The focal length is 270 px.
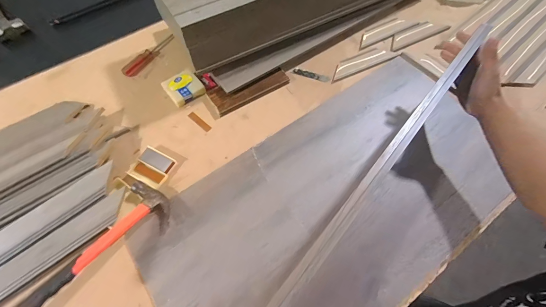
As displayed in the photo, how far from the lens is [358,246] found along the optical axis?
46.3 cm

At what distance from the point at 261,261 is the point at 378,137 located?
0.342 m

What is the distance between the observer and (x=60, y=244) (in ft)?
1.462

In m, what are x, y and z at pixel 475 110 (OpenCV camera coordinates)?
(0.341, -0.072, 0.450)

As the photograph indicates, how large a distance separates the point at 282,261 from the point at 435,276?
0.260 meters

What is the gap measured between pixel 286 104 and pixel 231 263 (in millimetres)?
346

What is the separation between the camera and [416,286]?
1.441ft

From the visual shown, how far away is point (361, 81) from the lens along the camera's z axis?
2.022 ft

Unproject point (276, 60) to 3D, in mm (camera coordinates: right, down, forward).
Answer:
(7, -219, 627)

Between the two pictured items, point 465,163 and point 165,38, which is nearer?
point 465,163

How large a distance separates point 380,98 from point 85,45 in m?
0.786

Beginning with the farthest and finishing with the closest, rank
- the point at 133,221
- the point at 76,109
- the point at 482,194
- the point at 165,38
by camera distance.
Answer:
the point at 165,38
the point at 76,109
the point at 482,194
the point at 133,221

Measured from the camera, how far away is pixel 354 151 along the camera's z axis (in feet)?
1.801

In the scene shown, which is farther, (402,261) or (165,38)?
(165,38)

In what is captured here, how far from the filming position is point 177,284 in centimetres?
43.4

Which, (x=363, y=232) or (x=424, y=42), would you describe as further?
(x=424, y=42)

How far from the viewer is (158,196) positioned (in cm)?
47.4

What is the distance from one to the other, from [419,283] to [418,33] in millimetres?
607

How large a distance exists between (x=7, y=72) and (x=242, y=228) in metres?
0.779

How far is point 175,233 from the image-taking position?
18.55 inches

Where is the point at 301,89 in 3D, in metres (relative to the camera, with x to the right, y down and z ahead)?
(0.067, -0.149, 0.621)

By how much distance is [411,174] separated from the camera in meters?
0.521

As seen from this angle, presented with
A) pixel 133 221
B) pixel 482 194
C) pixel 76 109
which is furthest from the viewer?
pixel 76 109
